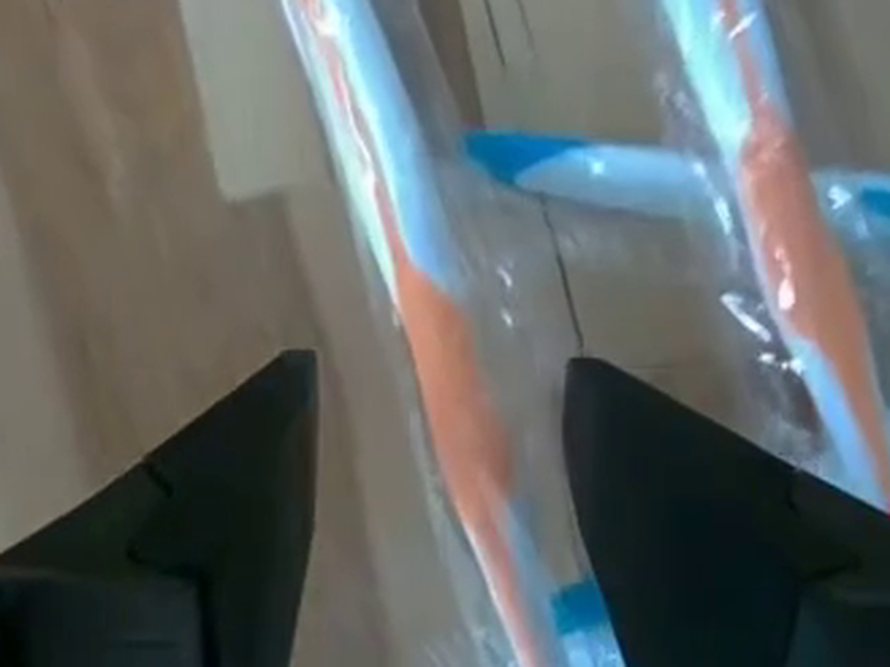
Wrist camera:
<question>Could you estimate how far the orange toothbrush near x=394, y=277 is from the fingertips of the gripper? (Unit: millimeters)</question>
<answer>35 mm.</answer>
